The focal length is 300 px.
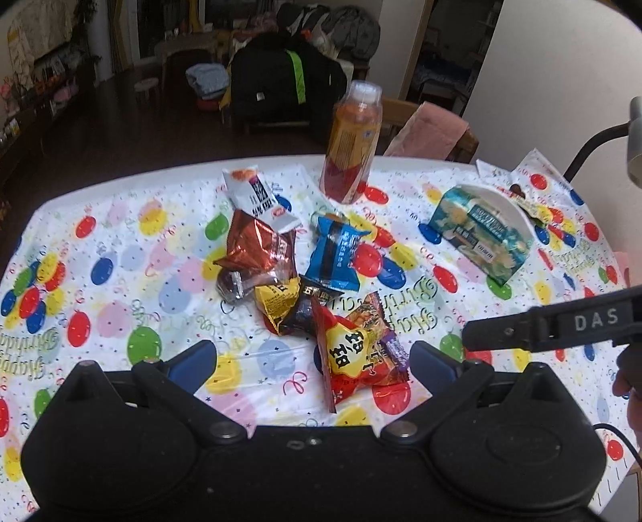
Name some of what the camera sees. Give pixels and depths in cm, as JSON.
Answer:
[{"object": "blue packet", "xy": [337, 257], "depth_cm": 34.8}, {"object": "upright orange drink bottle", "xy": [353, 141], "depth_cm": 37.1}, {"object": "table", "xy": [120, 241], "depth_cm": 36.3}, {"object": "teal box", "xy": [486, 233], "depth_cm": 37.6}, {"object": "copper foil packet", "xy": [257, 245], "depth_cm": 32.3}, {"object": "white packet", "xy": [257, 193], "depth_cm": 39.3}]

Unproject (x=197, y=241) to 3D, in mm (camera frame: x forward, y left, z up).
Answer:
(378, 158, 42)

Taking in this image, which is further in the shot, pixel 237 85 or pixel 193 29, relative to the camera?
pixel 193 29

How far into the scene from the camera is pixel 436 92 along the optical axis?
8.881 feet

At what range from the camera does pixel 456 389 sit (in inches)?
2.93

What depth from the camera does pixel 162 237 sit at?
375mm

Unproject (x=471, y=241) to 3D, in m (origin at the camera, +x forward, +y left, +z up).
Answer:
(0.403, -0.233, 0.047)

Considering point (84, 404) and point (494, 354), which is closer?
point (84, 404)

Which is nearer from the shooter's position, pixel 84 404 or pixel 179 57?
pixel 84 404

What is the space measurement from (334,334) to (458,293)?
219 mm

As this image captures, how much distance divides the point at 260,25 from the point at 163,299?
4097 millimetres

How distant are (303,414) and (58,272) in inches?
15.41

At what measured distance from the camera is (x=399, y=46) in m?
1.541

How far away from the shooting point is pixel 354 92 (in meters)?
0.333

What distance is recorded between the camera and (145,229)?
0.381m

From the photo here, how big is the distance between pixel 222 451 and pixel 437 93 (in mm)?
3639

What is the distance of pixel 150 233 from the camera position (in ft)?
1.237

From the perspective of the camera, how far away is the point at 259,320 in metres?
0.324
